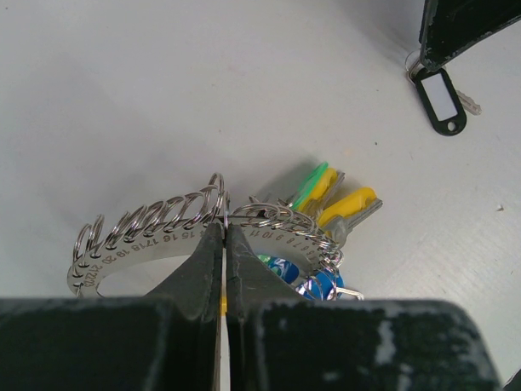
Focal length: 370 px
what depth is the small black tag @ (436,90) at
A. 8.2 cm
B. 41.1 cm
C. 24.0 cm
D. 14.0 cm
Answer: C
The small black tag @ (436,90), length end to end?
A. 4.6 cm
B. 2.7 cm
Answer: A
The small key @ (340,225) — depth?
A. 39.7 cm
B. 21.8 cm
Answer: B
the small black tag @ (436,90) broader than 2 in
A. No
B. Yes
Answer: A
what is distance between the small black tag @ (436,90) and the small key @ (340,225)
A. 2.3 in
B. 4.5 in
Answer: B
